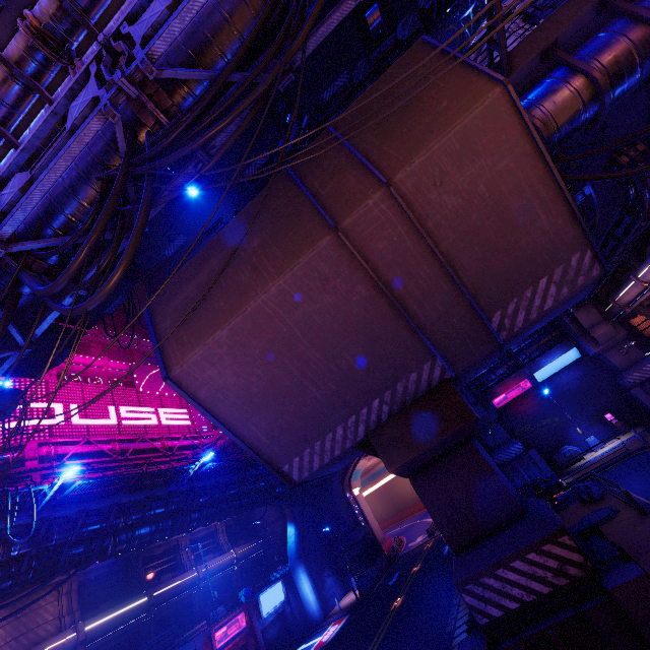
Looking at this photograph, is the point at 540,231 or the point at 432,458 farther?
the point at 432,458

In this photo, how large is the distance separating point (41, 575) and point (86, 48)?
2036 cm

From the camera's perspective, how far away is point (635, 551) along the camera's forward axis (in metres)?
12.0

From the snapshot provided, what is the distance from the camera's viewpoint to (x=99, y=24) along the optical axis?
8.48 meters

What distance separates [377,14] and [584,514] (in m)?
27.1

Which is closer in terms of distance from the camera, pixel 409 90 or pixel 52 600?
pixel 409 90

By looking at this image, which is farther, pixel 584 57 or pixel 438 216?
pixel 584 57

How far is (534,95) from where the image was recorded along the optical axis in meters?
8.14

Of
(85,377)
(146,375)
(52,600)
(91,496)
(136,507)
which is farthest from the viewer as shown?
(146,375)

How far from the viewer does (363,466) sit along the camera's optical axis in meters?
48.8

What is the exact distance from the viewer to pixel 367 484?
74.6 metres

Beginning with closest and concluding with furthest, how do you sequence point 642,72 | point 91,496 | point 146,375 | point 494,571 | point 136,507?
point 494,571
point 642,72
point 91,496
point 136,507
point 146,375

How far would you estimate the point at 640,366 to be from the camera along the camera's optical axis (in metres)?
27.1

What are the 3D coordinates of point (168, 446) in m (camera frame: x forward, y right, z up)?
(33.56, -16.20, -12.53)

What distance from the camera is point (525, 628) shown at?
6543 millimetres

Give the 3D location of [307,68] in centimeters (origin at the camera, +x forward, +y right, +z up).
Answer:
(1207, -66, 952)

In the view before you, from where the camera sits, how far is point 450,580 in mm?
20750

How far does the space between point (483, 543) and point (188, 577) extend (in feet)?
105

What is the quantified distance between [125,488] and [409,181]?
20254mm

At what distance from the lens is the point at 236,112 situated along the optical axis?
557 cm

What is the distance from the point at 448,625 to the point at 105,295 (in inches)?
798

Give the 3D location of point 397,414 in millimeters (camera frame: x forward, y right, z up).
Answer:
(8930, 1995, -2470)

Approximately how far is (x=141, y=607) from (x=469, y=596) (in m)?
29.2
